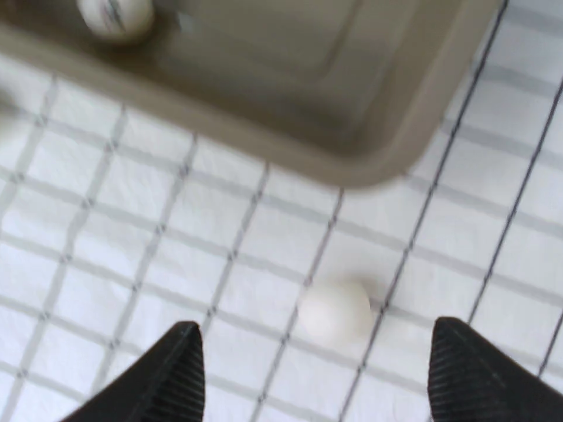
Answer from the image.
Q1. Give the 3D distance separating the spot at x=318, y=257 and the spot at x=360, y=211. Measure in millimetres.
A1. 37

Q2. Give the 3D distance separating the spot at x=416, y=44 and the spot at x=417, y=266. Measure in millimetres.
A2. 126

Q3. Give the 3D distance separating the spot at x=349, y=148 and the spot at x=168, y=133. Measure in millimetres.
A3. 111

Q4. Need depth of the spot at x=318, y=257 from the camera. Measure in millimetres.
A4. 317

